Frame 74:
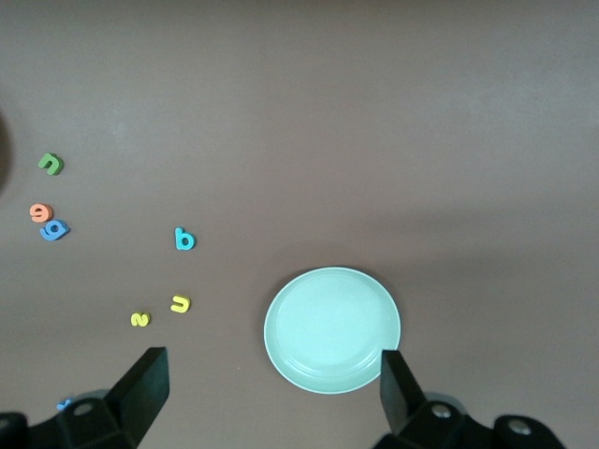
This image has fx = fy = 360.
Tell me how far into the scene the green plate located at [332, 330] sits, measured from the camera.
0.547m
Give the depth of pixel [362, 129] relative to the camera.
0.498m
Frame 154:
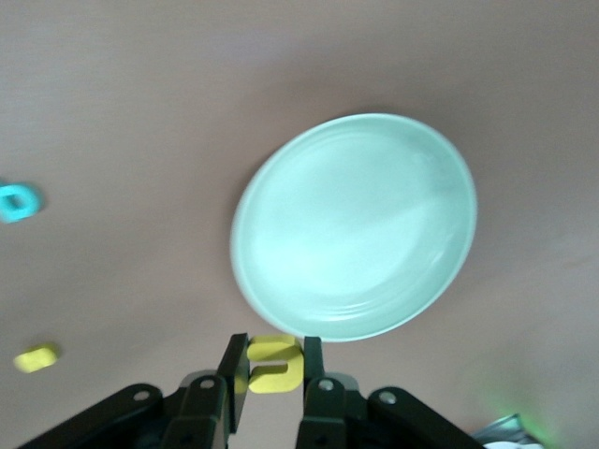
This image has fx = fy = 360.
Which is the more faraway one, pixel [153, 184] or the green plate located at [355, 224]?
The green plate located at [355, 224]
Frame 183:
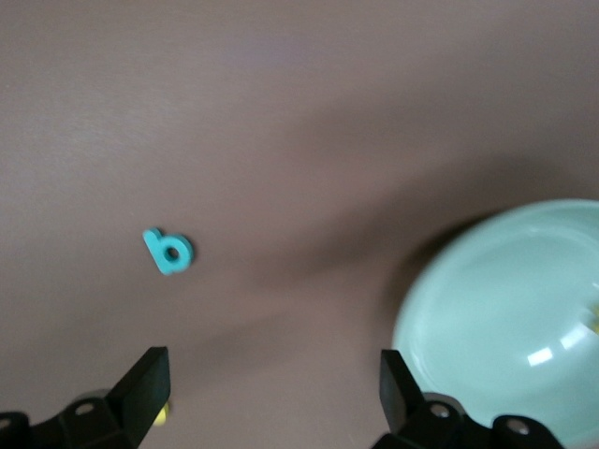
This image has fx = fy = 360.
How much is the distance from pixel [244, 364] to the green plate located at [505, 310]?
0.197m
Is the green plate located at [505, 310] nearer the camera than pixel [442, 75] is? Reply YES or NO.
NO
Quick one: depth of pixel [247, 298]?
0.259m
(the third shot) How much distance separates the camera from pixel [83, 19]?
0.203m
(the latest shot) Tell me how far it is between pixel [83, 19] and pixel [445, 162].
0.230m
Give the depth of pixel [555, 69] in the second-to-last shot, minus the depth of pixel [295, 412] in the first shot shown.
-0.290m
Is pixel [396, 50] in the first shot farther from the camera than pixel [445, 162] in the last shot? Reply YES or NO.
YES
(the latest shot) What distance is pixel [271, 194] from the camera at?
0.236m
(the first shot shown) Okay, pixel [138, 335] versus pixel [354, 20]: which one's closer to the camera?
Pixel [354, 20]
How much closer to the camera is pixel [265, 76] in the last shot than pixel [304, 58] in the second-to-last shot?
0.034m
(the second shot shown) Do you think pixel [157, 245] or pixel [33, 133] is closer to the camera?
Pixel [33, 133]
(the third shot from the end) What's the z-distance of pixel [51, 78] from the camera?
0.475m
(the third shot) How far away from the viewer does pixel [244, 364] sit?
0.277m
